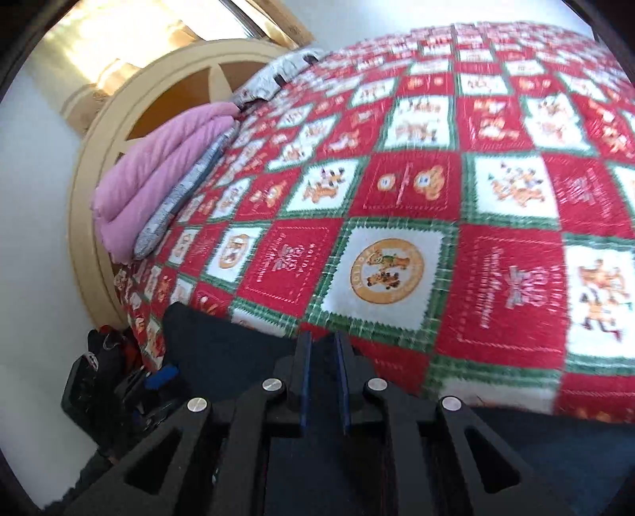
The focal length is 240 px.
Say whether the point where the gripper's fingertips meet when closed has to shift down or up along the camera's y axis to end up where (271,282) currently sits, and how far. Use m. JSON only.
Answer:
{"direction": "up", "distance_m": 0.028}

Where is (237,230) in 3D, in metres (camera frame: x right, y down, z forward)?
(-0.105, -0.055, 0.304)

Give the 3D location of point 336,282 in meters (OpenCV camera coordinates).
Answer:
(0.013, 0.007, 0.180)

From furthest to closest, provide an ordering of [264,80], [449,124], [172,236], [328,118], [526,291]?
[264,80], [172,236], [328,118], [449,124], [526,291]

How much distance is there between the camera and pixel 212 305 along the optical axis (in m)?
0.254

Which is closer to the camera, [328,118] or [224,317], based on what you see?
[224,317]

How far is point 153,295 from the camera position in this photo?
39.7cm

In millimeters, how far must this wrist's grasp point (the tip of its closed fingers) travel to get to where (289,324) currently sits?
60

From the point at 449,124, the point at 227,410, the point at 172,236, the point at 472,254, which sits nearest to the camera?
the point at 227,410

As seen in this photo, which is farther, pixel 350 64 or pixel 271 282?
pixel 350 64

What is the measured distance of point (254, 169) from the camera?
0.389m

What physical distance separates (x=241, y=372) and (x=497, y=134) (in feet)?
1.057

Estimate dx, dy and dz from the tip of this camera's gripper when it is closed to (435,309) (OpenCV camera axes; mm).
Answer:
(68, -14, 5)

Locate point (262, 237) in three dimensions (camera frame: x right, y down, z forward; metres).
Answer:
(-0.061, -0.039, 0.260)

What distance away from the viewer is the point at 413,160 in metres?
0.205

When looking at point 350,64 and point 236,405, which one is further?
point 350,64

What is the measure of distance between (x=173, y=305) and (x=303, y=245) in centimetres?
18.8

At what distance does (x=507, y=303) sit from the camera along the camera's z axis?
4.41 inches

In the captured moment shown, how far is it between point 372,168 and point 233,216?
0.205 m

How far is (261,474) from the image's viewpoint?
1.65 inches

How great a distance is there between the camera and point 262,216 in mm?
286

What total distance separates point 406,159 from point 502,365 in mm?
195

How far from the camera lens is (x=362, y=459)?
9.1 centimetres

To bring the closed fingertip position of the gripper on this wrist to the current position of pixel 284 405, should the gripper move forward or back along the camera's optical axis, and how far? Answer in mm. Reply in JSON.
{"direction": "back", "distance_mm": 61}

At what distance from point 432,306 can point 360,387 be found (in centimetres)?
8.7

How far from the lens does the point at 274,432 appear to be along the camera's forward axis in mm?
60

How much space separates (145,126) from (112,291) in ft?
2.244
